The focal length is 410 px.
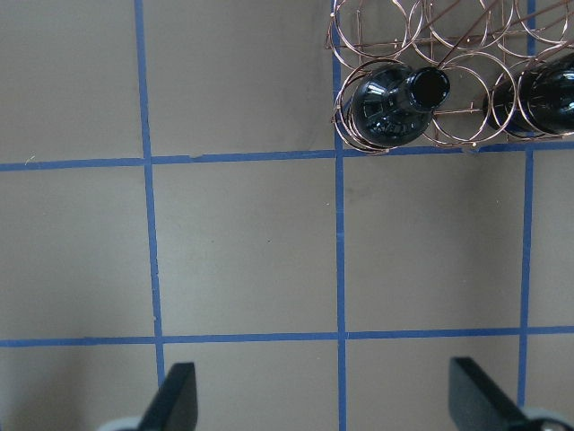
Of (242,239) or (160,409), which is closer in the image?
(160,409)

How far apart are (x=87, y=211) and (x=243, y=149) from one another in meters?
0.220

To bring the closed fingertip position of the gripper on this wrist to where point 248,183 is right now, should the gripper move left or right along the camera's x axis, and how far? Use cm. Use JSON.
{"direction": "left", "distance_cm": 6.7}

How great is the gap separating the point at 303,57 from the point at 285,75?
3.2 cm

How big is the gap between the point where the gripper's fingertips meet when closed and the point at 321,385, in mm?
437

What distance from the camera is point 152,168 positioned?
1.748ft

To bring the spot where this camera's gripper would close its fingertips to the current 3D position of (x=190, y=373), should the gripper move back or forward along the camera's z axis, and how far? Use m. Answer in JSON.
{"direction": "back", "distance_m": 0.023}

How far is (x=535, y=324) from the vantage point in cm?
54.3

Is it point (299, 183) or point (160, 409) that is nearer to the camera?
point (160, 409)

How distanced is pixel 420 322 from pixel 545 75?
12.79 inches

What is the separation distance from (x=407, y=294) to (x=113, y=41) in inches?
19.41

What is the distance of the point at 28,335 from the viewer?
1.845ft

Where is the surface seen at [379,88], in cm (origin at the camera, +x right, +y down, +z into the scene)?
(7.3, -10.3, 34.5)

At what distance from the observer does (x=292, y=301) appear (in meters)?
0.548

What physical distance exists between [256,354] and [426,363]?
22.7 centimetres

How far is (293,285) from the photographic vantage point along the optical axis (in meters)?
0.546

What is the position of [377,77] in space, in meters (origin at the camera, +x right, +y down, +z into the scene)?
(0.072, -0.115, 0.353)

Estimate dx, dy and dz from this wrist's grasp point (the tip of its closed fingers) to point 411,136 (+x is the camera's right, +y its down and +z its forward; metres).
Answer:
(0.092, -0.126, 0.199)

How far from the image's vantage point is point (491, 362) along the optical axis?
0.550m

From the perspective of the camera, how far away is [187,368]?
140 mm

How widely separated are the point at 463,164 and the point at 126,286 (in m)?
0.466

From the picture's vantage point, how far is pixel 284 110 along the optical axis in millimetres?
521

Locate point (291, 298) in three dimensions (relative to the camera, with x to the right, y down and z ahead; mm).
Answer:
(-1, 113, 548)

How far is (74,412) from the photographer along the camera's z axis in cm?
57.3
